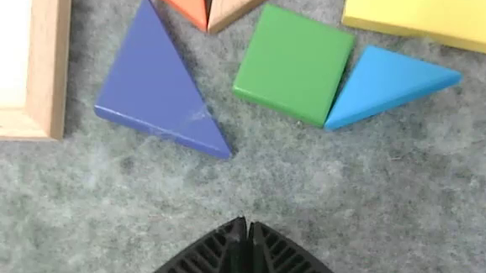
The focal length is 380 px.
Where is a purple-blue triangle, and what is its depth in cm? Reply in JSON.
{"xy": [160, 89], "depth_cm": 13.0}
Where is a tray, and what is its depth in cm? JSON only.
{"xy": [42, 68], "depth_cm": 13.0}
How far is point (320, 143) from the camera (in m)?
0.136
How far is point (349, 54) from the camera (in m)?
0.134
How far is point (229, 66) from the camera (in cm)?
14.0
